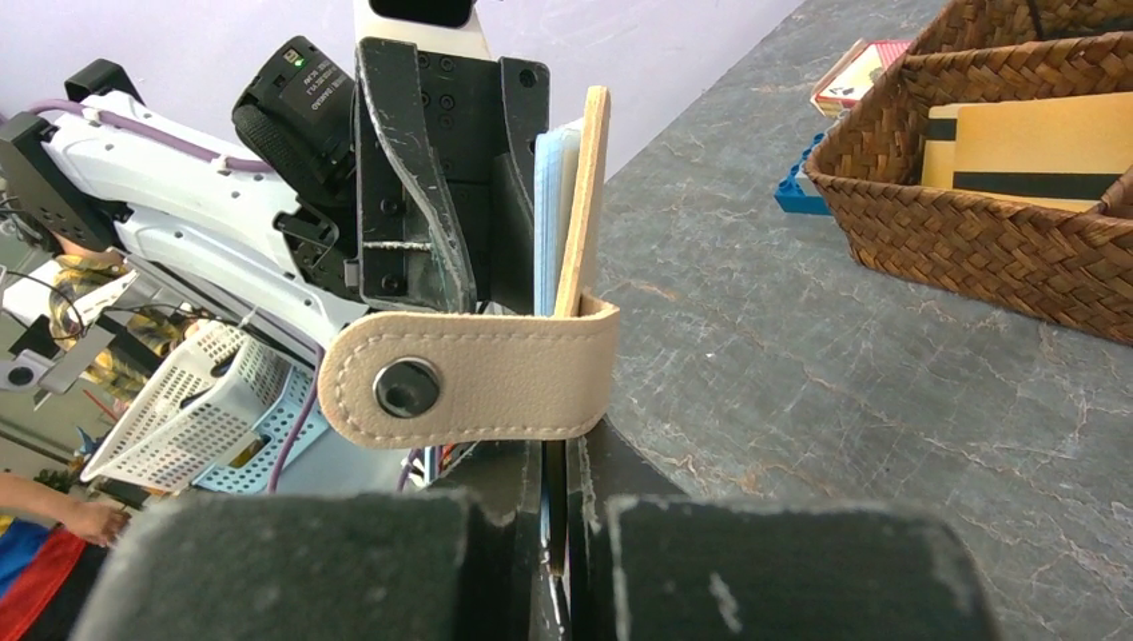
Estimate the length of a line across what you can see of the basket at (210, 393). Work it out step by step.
Physical span: about 24.9 cm
Edge pixels: (144, 485), (253, 340)
Span in pixels = sqrt((253 - 144)^2 + (485 - 340)^2) = 181 px
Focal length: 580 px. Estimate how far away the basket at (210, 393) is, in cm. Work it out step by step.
Distance from the camera = focal length * physical span / span in pixels = 580 * 24.9 / 181 = 79.8 cm
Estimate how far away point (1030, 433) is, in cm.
24.5
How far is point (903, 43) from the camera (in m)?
0.444
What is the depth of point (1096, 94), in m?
0.267
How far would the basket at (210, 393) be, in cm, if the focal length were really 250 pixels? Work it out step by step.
Distance from the camera = focal length * physical span / span in pixels = 250 * 24.9 / 181 = 34.4 cm
